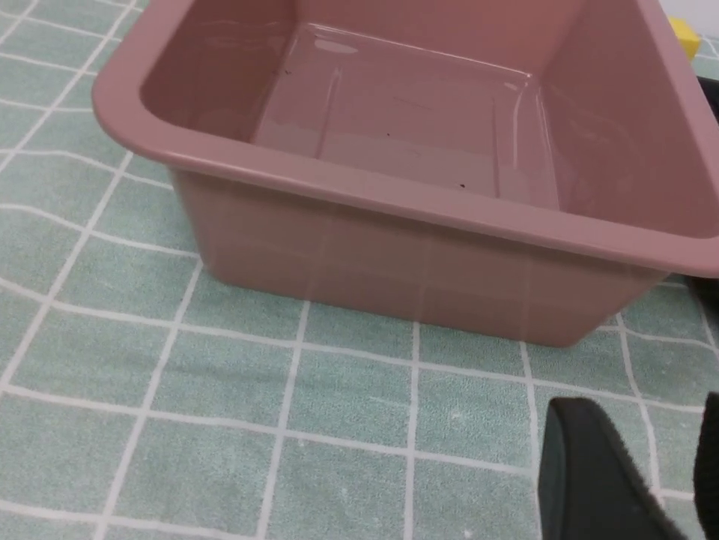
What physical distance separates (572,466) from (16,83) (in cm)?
34.5

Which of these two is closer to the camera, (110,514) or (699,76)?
(110,514)

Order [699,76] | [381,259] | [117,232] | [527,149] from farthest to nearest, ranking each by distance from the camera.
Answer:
[699,76]
[527,149]
[117,232]
[381,259]

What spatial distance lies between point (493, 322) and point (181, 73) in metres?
0.152

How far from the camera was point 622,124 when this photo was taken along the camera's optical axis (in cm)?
32.2

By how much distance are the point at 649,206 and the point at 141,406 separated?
212 mm

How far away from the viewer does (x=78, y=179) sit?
1.009 feet

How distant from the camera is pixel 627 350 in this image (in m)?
0.295

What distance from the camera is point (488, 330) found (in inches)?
11.03

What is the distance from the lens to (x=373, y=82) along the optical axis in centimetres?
40.8

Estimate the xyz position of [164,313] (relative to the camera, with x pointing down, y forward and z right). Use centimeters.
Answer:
(1.7, 26.5, -7.5)

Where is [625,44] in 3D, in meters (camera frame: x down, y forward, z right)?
(-0.115, 0.343, 0.136)

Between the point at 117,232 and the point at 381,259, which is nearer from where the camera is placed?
the point at 381,259

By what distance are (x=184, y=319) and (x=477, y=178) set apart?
0.577 ft

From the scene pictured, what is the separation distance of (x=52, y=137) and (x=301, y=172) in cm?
17.9

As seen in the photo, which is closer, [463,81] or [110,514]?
[110,514]

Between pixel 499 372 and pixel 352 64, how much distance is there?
0.747 feet

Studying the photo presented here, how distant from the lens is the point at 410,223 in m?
0.218

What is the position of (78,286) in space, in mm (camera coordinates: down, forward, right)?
(7, 267, -108)

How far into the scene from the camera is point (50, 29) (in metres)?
0.387

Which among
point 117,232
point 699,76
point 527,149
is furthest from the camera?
point 699,76

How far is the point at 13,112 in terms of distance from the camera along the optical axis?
331mm

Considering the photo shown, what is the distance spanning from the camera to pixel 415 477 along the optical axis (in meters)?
0.235
